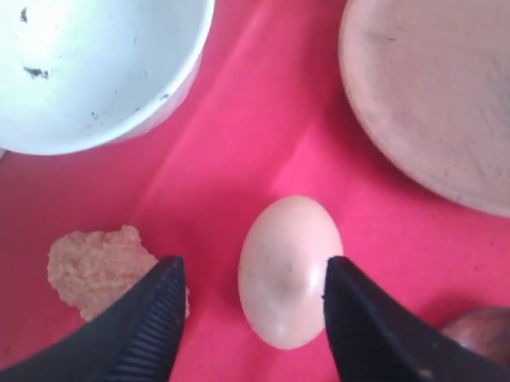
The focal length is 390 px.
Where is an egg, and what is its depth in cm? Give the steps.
Pixel: (289, 270)
Endpoints: (269, 344), (306, 196)
Span in the image = √((306 - 269)² + (344 - 196)²) = 153 px
Real span ≈ 5.8 cm
Depth = focal length × real span / span in the image = 390 × 5.8 / 153 = 14.8 cm
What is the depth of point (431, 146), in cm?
17.2
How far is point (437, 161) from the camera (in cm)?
16.9
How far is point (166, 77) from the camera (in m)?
0.203
